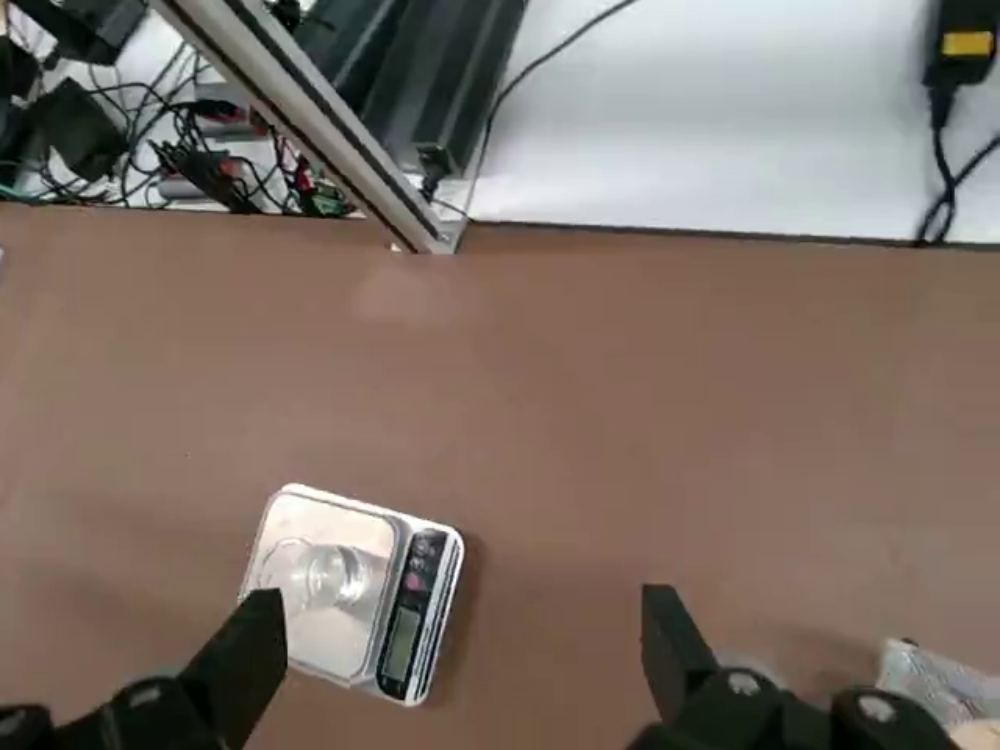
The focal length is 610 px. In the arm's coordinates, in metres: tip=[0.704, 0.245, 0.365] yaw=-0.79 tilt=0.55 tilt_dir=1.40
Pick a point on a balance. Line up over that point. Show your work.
Balance: at (410, 617)
Spot straight below the gripper: (644, 581)
Gap right in the image ≈ -0.194 m
Gap up in the image ≈ -0.029 m
Image right, in the arm's axes = (cos(yaw), sin(yaw)) = (cos(-0.79), sin(-0.79)) = (0.704, -0.710)
Image up, in the arm's axes = (-sin(yaw), cos(yaw)) = (0.710, 0.704)
Move = gap right × image right + gap up × image up = -0.194 × (0.704, -0.710) + (-0.029) × (0.710, 0.704) = (-0.157, 0.117) m
Target = tip + move = (0.704, 0.245) + (-0.157, 0.117) = (0.547, 0.362) m
Distance to move = √((-0.157)² + 0.117²) = 0.196 m
Lined up before moving (within 0.02 m)? 0.196 ≥ 0.02, so no
